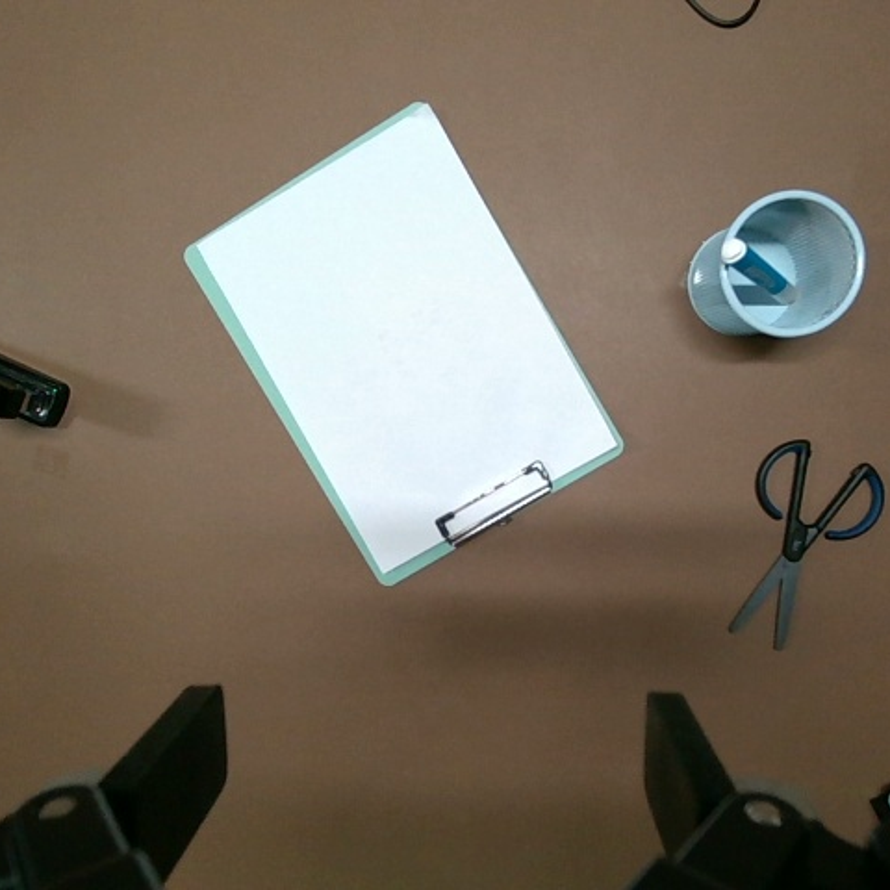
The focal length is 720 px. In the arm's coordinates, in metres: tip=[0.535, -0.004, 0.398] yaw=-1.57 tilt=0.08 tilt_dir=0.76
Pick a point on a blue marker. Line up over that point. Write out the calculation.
Blue marker: pixel (740, 258)
Spot straight below the gripper: (498, 496)
Error right in the image ≈ 0.150 m
Error up in the image ≈ 0.155 m
Image right, in the arm's axes = (cos(yaw), sin(yaw)) = (cos(-1.57), sin(-1.57)) = (0.001, -1.000)
Image up, in the arm's axes = (-sin(yaw), cos(yaw)) = (1.000, 0.001)
Move = error right × image right + error up × image up = 0.150 × (0.001, -1.000) + 0.155 × (1.000, 0.001) = (0.155, -0.150) m
Goal = tip + move = (0.535, -0.004) + (0.155, -0.150) = (0.690, -0.154) m
Length of the move = √(0.155² + (-0.150)²) = 0.216 m
Already lined up (within 0.02 m)? 0.216 ≥ 0.02, so no
